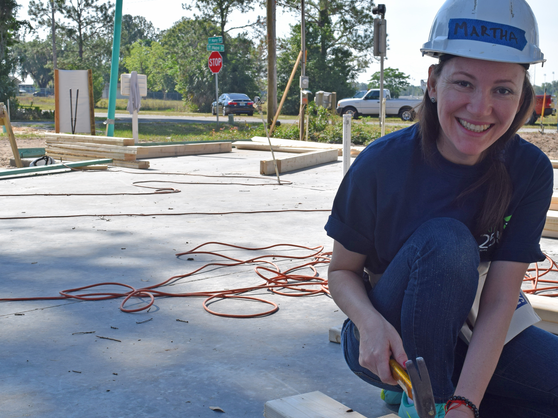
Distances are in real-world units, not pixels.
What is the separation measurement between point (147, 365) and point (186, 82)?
162 feet

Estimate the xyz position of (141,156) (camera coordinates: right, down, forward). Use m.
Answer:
(-2.53, -0.96, 12.76)

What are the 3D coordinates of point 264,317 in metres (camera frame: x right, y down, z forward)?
(-0.08, 0.60, 3.76)

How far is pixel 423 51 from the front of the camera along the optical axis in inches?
82.2

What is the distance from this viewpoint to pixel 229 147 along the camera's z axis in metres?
15.1

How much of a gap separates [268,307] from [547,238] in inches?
126

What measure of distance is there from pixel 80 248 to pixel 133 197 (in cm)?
287

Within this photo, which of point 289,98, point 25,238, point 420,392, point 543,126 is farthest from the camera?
point 289,98

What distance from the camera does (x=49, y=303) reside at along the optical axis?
397 centimetres

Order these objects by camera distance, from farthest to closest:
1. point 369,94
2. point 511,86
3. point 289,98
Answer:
point 289,98 → point 369,94 → point 511,86

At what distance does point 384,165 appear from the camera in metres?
2.15

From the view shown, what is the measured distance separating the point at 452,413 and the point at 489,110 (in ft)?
2.87

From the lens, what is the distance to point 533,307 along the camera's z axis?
338 cm

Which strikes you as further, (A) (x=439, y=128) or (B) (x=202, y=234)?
(B) (x=202, y=234)

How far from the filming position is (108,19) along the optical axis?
64.4m

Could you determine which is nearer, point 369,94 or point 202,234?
point 202,234

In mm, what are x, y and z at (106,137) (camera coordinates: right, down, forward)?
(-3036, -1259, 12282)

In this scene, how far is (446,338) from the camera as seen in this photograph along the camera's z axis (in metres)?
1.93

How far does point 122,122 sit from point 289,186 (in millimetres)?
17401

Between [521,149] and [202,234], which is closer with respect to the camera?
[521,149]

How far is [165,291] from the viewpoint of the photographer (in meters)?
4.25

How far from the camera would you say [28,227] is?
629 cm

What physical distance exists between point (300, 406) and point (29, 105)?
34607 millimetres
